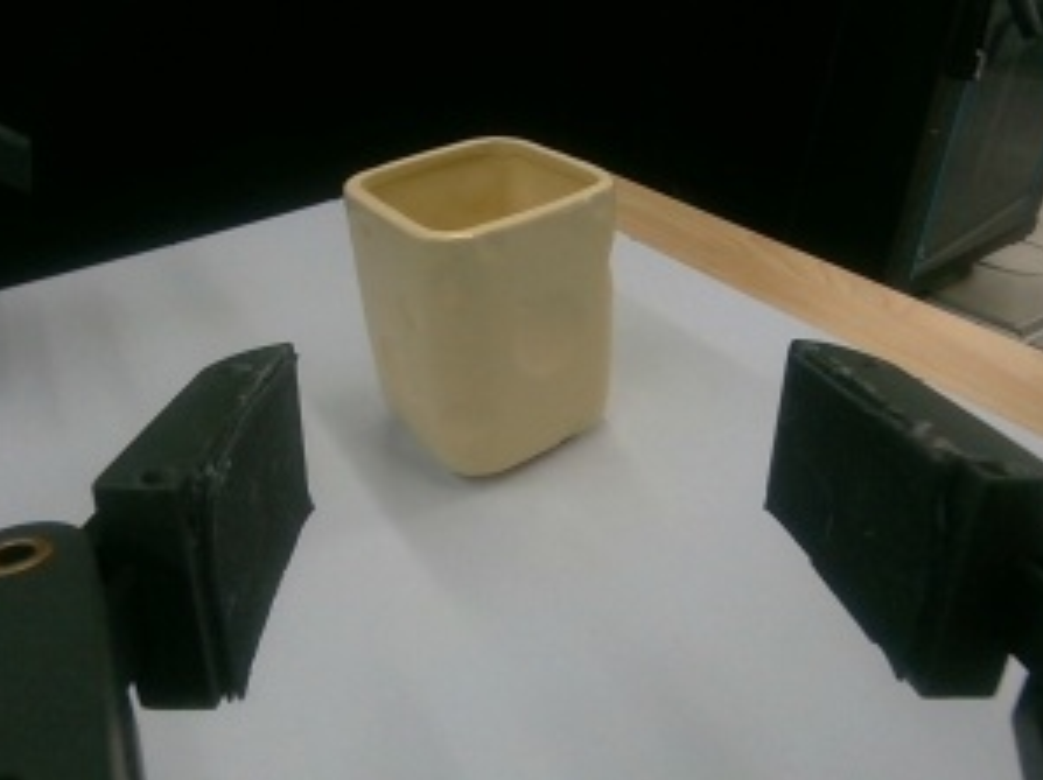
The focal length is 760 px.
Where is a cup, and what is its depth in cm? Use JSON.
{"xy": [516, 376], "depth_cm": 28.3}
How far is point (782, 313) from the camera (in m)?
0.406
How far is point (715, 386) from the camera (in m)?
0.359
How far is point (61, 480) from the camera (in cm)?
33.5
